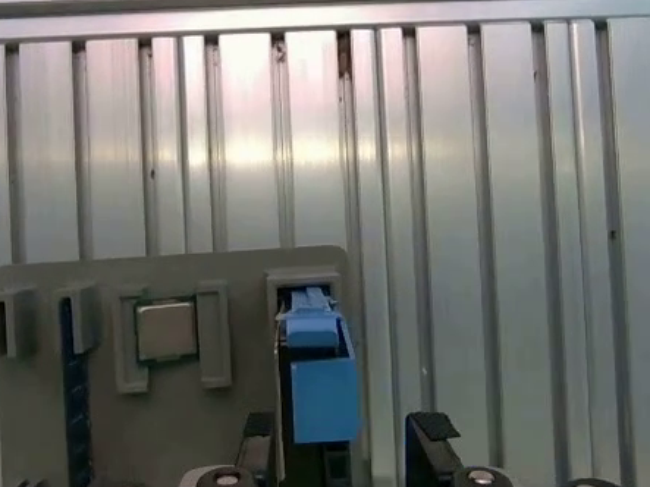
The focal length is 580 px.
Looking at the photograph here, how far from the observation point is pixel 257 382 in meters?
0.339

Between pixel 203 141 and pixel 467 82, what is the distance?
0.539 feet

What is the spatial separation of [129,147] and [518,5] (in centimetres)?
25.2

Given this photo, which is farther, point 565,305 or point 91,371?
point 565,305

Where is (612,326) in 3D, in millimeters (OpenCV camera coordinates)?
(175, 50, 362)

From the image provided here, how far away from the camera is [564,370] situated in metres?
0.361

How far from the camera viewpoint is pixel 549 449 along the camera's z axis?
0.361 meters

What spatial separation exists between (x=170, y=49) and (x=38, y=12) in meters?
0.085

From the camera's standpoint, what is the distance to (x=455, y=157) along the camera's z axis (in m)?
0.354

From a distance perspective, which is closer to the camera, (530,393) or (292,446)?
(292,446)

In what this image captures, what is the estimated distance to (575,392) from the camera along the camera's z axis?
0.361 meters

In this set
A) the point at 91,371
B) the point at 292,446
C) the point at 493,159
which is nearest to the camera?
the point at 292,446

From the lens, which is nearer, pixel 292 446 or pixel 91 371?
pixel 292 446

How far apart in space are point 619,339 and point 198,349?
0.254m

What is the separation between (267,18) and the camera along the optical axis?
344mm

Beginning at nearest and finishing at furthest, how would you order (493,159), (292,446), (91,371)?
(292,446) < (91,371) < (493,159)

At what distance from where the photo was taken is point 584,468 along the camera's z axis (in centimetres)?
36.2

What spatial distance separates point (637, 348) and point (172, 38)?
13.36 inches

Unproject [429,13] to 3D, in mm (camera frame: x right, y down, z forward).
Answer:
(63, -140, 350)

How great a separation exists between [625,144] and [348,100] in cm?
17.3

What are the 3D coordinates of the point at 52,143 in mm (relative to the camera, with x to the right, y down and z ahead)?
(-163, -60, 339)

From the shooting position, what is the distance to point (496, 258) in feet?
1.169

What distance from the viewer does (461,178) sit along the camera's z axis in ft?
1.164
